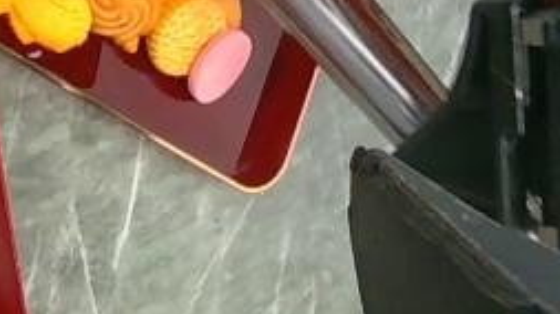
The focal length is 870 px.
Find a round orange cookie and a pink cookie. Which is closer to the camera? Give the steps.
Round orange cookie: pixel (125, 3), depth ≈ 42.2 cm
Pink cookie: pixel (220, 65), depth ≈ 46.9 cm
Depths: 42.2 < 46.9
Closer to the camera: round orange cookie
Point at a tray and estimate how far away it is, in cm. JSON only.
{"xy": [240, 140], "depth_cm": 50.7}
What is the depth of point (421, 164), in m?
0.350
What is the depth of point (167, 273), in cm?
47.6
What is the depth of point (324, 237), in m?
0.560
